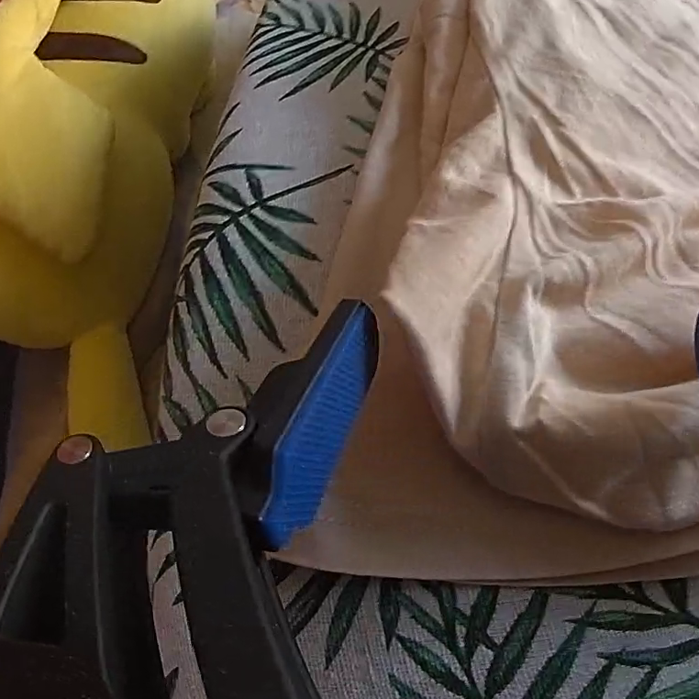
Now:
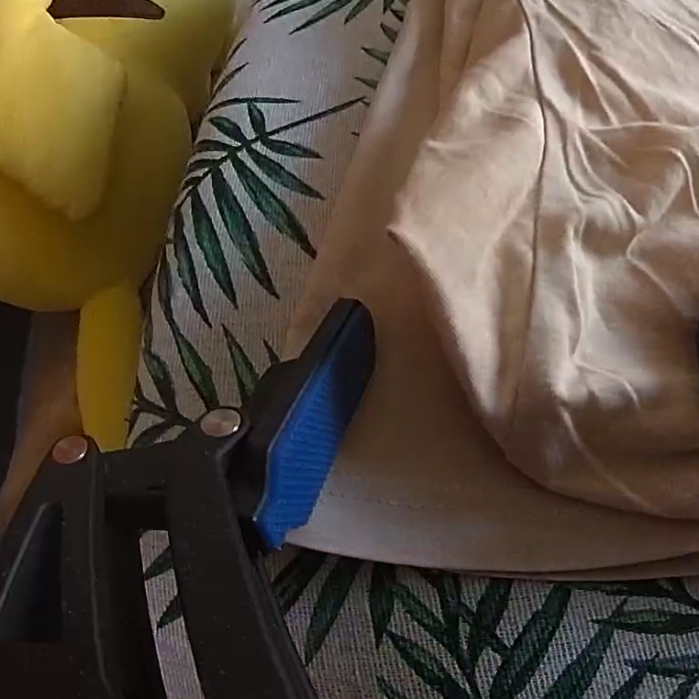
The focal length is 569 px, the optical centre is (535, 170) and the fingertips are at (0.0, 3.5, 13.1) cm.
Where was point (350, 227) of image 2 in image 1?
[346, 286]
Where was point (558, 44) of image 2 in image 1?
[527, 121]
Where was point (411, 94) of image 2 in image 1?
[395, 166]
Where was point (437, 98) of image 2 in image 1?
[419, 173]
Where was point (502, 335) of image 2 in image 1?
[465, 381]
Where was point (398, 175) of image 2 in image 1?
[389, 248]
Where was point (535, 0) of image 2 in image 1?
[506, 77]
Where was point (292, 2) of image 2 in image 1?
[279, 67]
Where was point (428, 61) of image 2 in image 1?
[410, 134]
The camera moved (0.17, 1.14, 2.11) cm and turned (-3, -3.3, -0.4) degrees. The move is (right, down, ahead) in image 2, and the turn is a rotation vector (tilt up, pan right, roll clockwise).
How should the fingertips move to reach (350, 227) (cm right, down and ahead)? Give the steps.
Match in image 1: (346, 286)
Lens distortion: too large to triangulate
Depth by eye ~ 13.7 cm
Right of the camera = (x - centre x) * depth / focal length = (350 - 535) * 13.7 / 569 = -4.5 cm
Down from the camera = (y - centre y) * depth / focal length = (227 - 170) * 13.7 / 569 = 1.4 cm
Offset = (right, down, depth) - fingertips = (-4.5, 1.4, 13.7) - (0.0, 3.5, 13.1) = (-4.5, -2.1, 0.6) cm
Would the fingertips close on that exact spot? maybe
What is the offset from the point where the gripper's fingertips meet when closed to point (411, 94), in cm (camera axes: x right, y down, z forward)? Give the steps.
Match in image 1: (395, 166)
Lens distortion: small
Without the rotation = (395, 166) rotated by (3, 3.3, 0.4) degrees = (429, 136)
Disparity in y = 136 - 94 = 42 px
Pixels from centre = 136 - 170 = -34 px
Depth = (focal length * move down - pixels from centre * move ahead) / disparity = (569 * 1.14 - (-34) * 2.11) / 42 = (648.66 - (-71.74)) / 42 = 720.4 / 42 = 17.2 cm
Right of the camera = (x - centre x) * depth / focal length = (411 - 535) * 17.2 / 569 = -3.7 cm
Down from the camera = (y - centre y) * depth / focal length = (94 - 170) * 17.2 / 569 = -2.3 cm
Offset = (right, down, depth) - fingertips = (-3.7, -2.3, 17.2) - (0.0, 3.5, 13.1) = (-3.7, -5.8, 4.1) cm
Would the fingertips close on that exact spot? no
